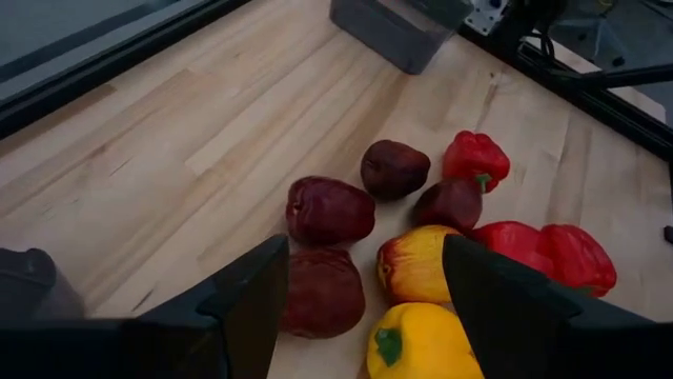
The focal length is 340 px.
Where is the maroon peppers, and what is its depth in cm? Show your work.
Location: (328, 208)
Edge pixels: (286, 211), (374, 211)
Span in pixels = 374 - 286 = 88 px
Actual span ≈ 8.2 cm
Distance from the camera = focal length × actual span / span in pixels = 340 × 8.2 / 88 = 31.7 cm
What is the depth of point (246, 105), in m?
0.405
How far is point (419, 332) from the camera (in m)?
0.260
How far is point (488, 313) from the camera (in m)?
0.081
